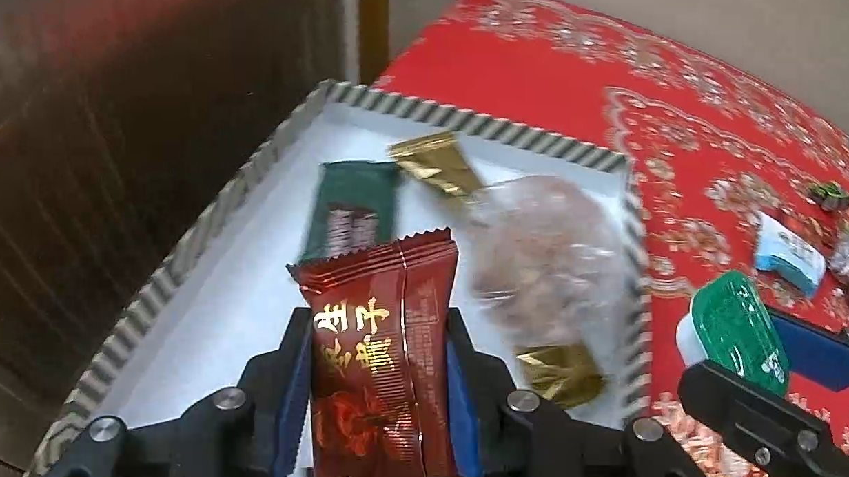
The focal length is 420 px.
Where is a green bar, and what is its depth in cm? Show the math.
Pixel: (355, 208)
Edges: (312, 210), (396, 218)
Size in pixels = √((396 - 312)² + (218 - 210)²) = 84 px
Real size ≈ 4.8 cm
Depth = focal length × real size / size in pixels = 420 × 4.8 / 84 = 24.0 cm
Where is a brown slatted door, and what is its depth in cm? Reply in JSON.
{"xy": [34, 105], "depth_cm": 25.5}
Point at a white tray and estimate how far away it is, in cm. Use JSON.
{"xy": [213, 312], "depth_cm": 20.5}
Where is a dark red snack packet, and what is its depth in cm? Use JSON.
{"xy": [386, 380], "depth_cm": 9.9}
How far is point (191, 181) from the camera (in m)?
0.48
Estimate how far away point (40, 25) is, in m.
0.23
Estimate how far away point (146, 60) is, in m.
0.36
